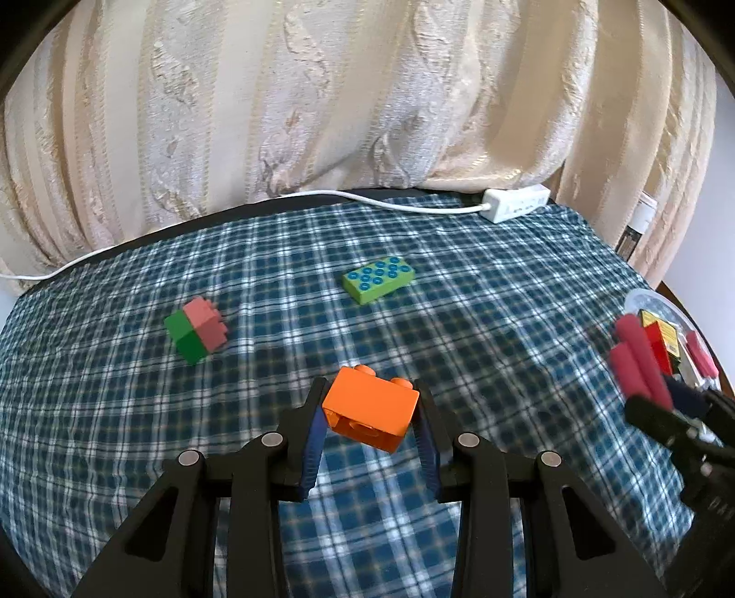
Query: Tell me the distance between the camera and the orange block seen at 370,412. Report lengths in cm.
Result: 9.6 centimetres
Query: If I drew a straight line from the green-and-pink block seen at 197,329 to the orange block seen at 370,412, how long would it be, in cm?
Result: 15.5 centimetres
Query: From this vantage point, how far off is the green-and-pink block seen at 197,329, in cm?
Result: 18.2 centimetres
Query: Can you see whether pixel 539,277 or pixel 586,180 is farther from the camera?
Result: pixel 586,180
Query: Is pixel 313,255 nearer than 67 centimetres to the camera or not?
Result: yes
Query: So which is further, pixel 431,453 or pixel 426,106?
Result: pixel 426,106
